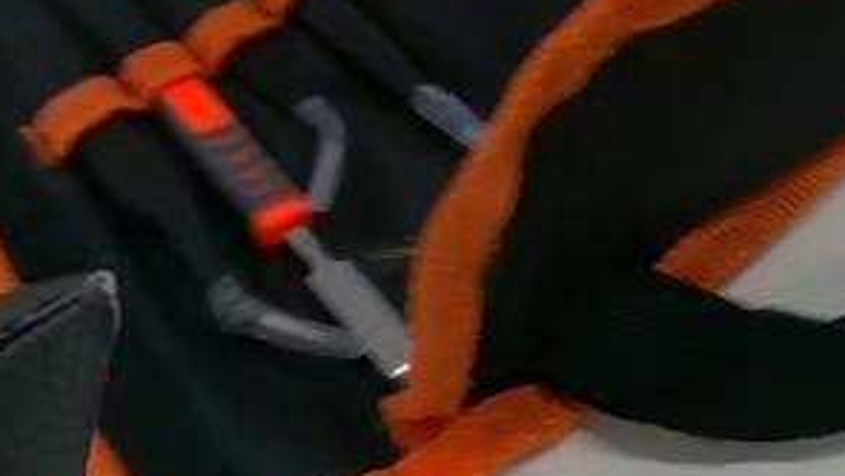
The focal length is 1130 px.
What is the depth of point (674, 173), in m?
0.158
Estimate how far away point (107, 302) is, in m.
0.104
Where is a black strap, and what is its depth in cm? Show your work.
Location: (663, 354)
Edge pixels: (709, 438), (735, 303)
Size in pixels = √((735 - 709)² + (438 - 303)²) = 137 px
Actual size ≈ 1.8 cm
Distance = focal length · actual size / size in pixels = 1130 · 1.8 / 137 = 14.8 cm
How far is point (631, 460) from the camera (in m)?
0.155
